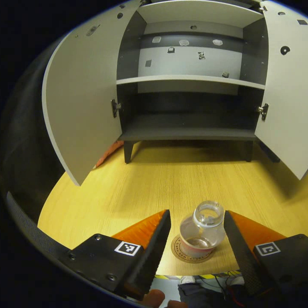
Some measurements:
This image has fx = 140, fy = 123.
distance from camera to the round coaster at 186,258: 0.16 m
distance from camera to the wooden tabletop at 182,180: 0.37 m
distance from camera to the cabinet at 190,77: 0.29 m
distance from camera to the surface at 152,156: 0.49 m
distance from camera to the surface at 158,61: 0.50 m
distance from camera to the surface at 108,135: 0.34 m
